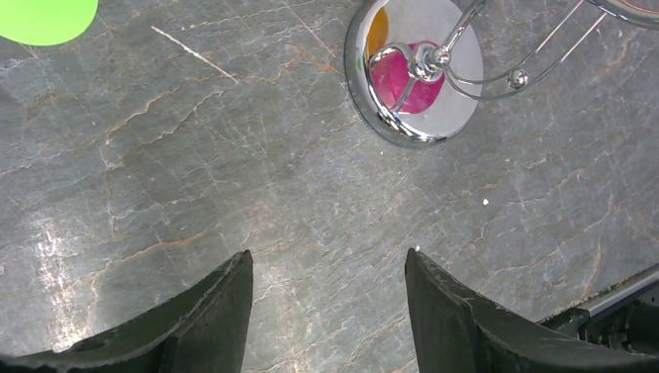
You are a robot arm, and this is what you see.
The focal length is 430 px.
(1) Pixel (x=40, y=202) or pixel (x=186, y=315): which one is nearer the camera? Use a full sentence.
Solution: In the comparison between pixel (x=40, y=202) and pixel (x=186, y=315), the closer to the camera is pixel (x=186, y=315).
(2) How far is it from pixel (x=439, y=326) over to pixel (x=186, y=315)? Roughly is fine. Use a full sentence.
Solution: Between pixel (x=439, y=326) and pixel (x=186, y=315), the distance is 58 mm.
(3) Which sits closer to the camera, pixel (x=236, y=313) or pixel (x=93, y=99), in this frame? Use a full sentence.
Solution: Comparing how far pixel (x=236, y=313) and pixel (x=93, y=99) are from the camera, the nearer is pixel (x=236, y=313).
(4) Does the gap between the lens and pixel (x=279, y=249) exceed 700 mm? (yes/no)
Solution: No.
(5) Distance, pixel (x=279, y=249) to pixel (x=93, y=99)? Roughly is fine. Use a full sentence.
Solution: Taking depth into account, pixel (x=279, y=249) and pixel (x=93, y=99) are 169 mm apart.
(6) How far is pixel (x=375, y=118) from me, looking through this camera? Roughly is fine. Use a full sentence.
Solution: From where the picture was taken, pixel (x=375, y=118) is about 375 mm away.
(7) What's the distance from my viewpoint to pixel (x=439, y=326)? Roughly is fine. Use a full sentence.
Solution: The distance between the camera and pixel (x=439, y=326) comes out to 101 mm.
